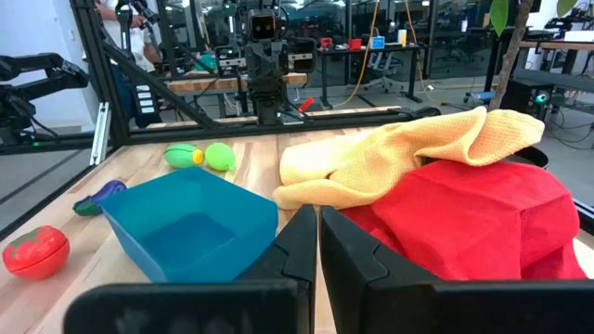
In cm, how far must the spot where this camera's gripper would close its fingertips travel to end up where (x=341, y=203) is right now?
27.2

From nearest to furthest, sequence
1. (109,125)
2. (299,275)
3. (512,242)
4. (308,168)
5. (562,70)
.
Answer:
(299,275) → (512,242) → (308,168) → (109,125) → (562,70)

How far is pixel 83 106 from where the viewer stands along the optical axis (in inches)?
138.54

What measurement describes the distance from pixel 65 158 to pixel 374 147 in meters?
0.719

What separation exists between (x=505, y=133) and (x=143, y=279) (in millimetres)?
387

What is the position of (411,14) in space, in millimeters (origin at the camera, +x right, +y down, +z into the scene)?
(1695, -2195, 4333)

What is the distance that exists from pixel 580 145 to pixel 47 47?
5413mm

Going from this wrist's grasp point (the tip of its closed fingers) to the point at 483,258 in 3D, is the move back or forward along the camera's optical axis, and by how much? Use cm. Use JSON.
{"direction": "forward", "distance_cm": 10.7}

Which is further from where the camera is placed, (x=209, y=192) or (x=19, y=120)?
(x=19, y=120)

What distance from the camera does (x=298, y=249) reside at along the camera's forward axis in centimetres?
7.2

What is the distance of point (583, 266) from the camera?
0.308 metres

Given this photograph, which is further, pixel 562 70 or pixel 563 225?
pixel 562 70

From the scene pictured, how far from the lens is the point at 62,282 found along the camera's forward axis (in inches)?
12.61

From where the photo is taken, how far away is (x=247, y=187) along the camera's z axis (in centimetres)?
49.8

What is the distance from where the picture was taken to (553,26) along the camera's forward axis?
2834 mm

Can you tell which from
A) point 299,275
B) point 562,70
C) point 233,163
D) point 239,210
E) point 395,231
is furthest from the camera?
point 562,70

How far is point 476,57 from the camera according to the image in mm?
4791

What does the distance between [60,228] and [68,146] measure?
15.80 inches

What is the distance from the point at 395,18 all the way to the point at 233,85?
356.8 cm

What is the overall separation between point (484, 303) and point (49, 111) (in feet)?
14.872

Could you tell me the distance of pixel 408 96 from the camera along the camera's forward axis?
4.436m

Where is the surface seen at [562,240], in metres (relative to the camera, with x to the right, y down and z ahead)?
(0.231, 0.064, 0.258)

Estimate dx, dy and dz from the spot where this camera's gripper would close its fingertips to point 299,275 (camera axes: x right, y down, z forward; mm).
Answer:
(-9, 3, -48)

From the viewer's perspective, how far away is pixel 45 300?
299mm

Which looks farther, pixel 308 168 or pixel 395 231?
pixel 308 168

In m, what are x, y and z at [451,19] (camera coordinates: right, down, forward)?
(2.342, -2.195, 4.461)

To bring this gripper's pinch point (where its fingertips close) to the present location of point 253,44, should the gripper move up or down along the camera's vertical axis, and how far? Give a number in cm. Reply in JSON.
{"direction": "up", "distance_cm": 23.4}
